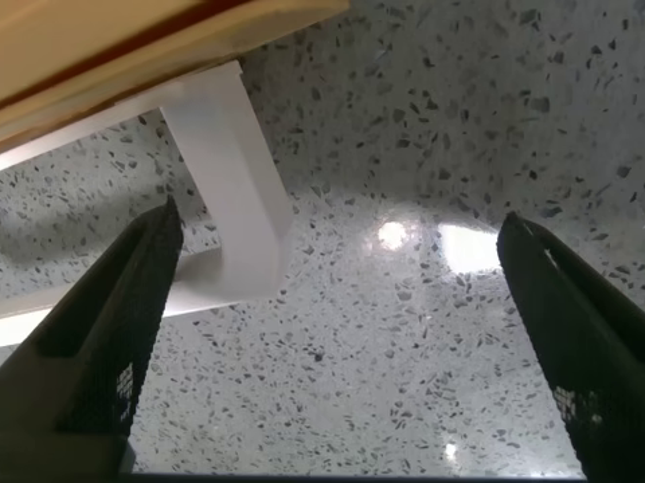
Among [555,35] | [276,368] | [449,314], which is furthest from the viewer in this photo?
[276,368]

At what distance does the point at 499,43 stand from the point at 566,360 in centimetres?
7.8

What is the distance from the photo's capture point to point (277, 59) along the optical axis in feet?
0.408

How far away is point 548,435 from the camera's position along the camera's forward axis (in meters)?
0.168

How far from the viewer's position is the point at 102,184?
0.506ft

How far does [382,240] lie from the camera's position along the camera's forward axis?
0.144 m

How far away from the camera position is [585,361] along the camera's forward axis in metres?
0.086

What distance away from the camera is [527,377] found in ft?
0.519

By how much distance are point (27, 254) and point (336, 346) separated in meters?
0.134

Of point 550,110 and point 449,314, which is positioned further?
point 449,314

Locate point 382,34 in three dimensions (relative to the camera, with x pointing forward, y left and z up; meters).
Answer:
(0.117, -0.016, 0.055)

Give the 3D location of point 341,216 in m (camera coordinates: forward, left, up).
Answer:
(0.142, -0.006, 0.008)

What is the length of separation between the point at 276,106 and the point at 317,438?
0.473 ft

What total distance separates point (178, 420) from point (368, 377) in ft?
0.334

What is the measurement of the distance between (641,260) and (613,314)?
59 millimetres

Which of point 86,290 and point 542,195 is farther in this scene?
point 542,195

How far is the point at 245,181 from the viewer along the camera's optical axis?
0.097 meters

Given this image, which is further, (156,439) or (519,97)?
(156,439)

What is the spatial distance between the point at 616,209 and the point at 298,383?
0.128 metres

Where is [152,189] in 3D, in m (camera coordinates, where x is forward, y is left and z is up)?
(0.151, 0.060, 0.018)

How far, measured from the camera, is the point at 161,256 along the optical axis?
107 millimetres

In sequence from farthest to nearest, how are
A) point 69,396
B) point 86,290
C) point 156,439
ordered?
point 156,439 > point 86,290 > point 69,396

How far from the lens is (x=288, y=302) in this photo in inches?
6.40
